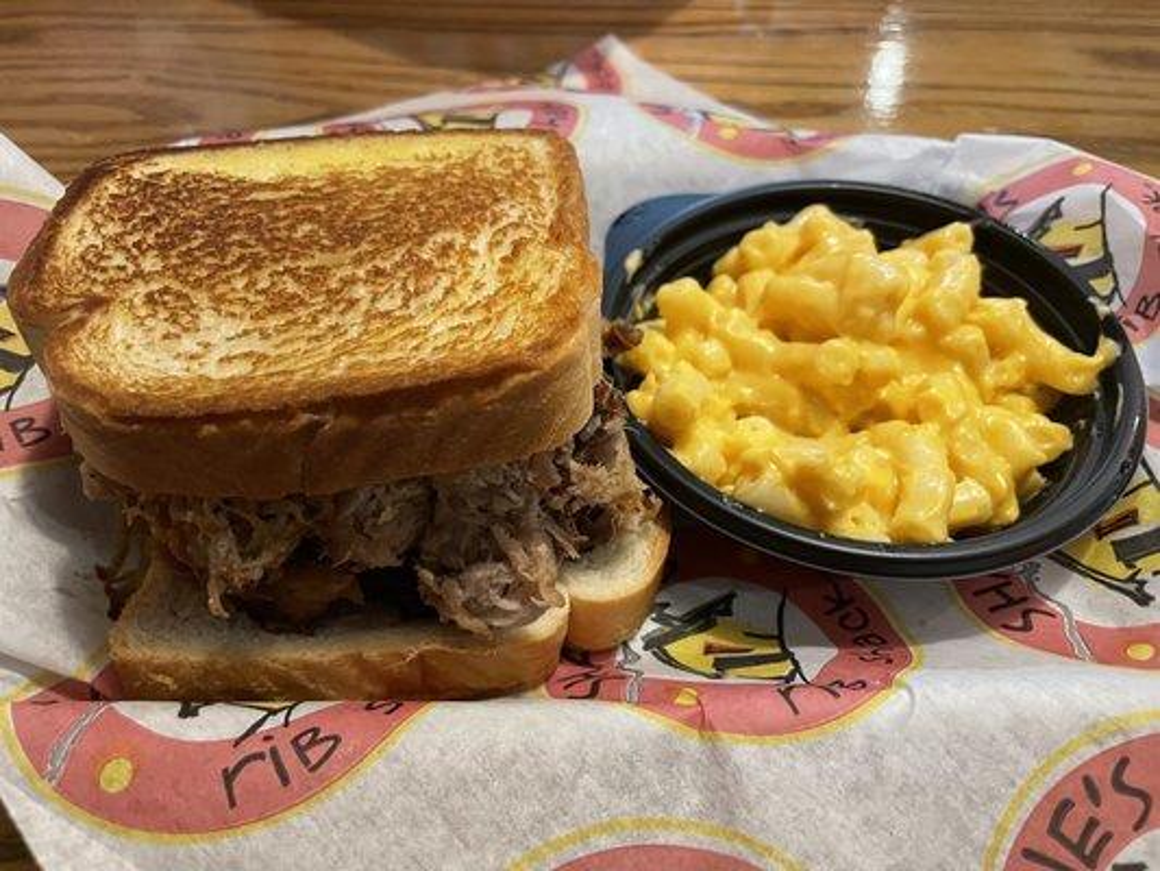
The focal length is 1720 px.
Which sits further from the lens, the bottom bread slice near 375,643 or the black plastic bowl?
The black plastic bowl
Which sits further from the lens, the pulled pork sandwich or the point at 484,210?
The point at 484,210
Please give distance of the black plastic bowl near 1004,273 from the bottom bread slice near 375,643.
~7.3 inches
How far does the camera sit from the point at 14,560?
~14.2 inches
